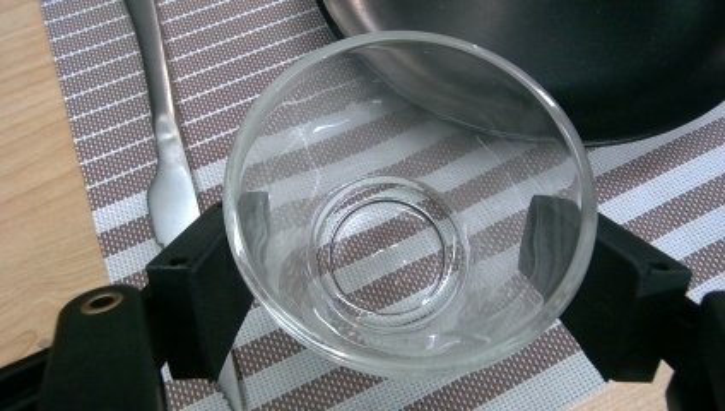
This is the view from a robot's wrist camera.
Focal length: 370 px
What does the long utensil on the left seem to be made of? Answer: It seems to be made of metal.
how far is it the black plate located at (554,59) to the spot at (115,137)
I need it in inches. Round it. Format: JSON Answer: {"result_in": 8}
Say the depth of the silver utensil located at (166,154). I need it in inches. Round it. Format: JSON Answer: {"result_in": 7}
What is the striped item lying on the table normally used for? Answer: It is normally used to protect the table and set a place for a meal.
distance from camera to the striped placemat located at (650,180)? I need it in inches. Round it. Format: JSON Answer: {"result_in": 6}
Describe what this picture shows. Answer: A robot gripper's black fingers are on either side of a clear, empty glass above a striped placemat, with a silver knife and a black dish nearby.
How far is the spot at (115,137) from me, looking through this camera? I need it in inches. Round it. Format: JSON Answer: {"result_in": 7}
